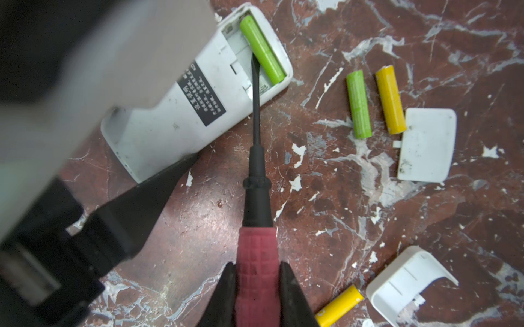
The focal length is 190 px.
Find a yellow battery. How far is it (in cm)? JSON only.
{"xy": [389, 99], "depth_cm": 12.6}
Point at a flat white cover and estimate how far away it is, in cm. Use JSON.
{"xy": [426, 144], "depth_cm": 13.1}
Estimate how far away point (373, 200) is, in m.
0.142
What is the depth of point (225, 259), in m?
0.151
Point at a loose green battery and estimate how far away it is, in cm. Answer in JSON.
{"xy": [358, 104], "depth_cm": 12.7}
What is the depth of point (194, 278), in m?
0.154
